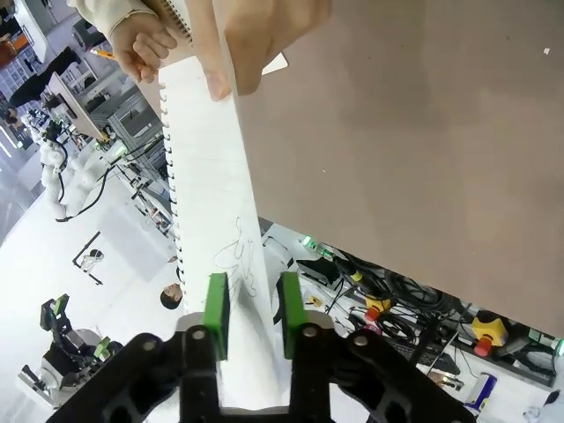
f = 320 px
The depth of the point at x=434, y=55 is 205 mm.
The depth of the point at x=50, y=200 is 1879 mm.
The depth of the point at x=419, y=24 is 193 mm.
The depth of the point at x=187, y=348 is 93 mm.
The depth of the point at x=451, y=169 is 280 mm.
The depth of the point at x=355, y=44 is 247 mm.
